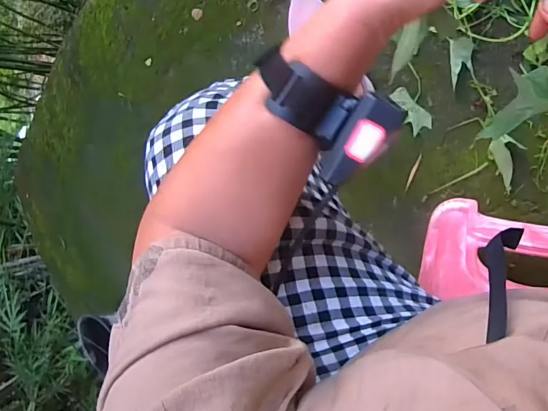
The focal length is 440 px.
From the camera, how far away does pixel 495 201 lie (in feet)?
2.359

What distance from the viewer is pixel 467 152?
28.73 inches

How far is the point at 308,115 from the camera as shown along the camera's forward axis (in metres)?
0.286

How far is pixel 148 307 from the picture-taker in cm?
26.2

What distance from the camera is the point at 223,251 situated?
30.7cm

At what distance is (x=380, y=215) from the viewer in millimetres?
847

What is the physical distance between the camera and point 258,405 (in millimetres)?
220

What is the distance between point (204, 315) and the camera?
25.7cm

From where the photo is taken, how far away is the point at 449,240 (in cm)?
64.1
